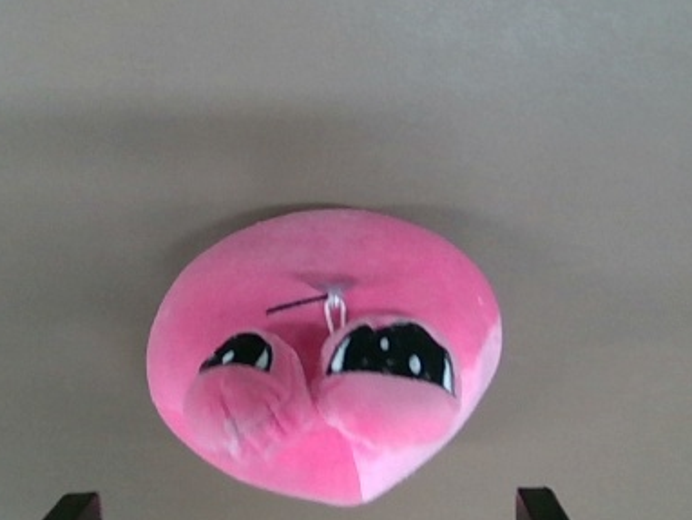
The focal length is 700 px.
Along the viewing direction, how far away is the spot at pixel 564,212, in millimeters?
Approx. 419 millimeters.

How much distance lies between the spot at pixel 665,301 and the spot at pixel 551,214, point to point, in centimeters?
Approx. 9.3 centimeters.

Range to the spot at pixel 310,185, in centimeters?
Approx. 42.1 centimeters.

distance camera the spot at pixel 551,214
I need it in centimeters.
Approx. 42.0 centimeters.

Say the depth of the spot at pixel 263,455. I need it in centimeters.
Approx. 27.1 centimeters.

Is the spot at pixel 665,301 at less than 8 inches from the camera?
No.

